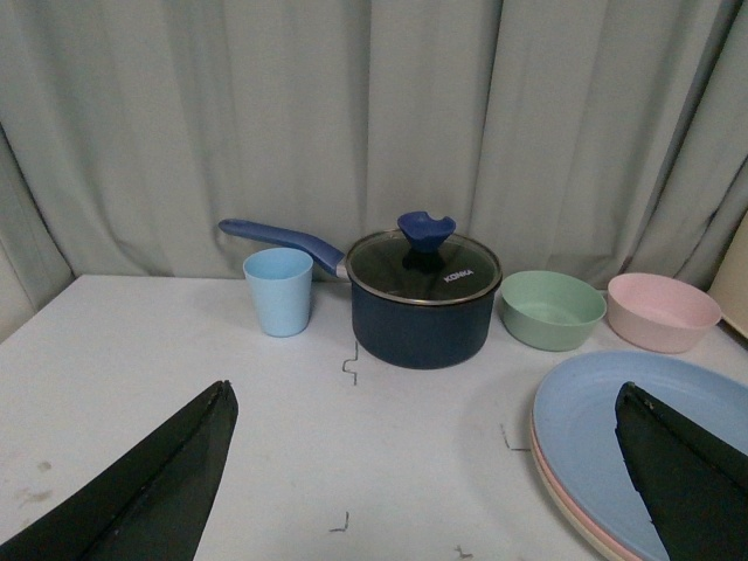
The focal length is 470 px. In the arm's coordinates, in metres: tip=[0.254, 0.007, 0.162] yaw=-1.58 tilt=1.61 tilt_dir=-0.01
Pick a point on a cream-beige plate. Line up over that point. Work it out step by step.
Cream-beige plate: at (560, 501)
Going straight down, the gripper lands: below the picture
Gap right in the picture ≈ 0.138 m
Gap up in the picture ≈ 0.148 m
Picture right, in the arm's axes = (cos(yaw), sin(yaw)) = (cos(-1.58), sin(-1.58)) = (-0.009, -1.000)
Picture up, in the arm's axes = (-sin(yaw), cos(yaw)) = (1.000, -0.009)
Move = gap right × picture right + gap up × picture up = 0.138 × (-0.009, -1.000) + 0.148 × (1.000, -0.009) = (0.147, -0.139) m
Target = tip + move = (0.254, 0.007) + (0.147, -0.139) = (0.401, -0.132) m
Distance to move = √(0.147² + (-0.139)²) = 0.202 m
Lined up already (within 0.02 m)? 0.202 ≥ 0.02, so no
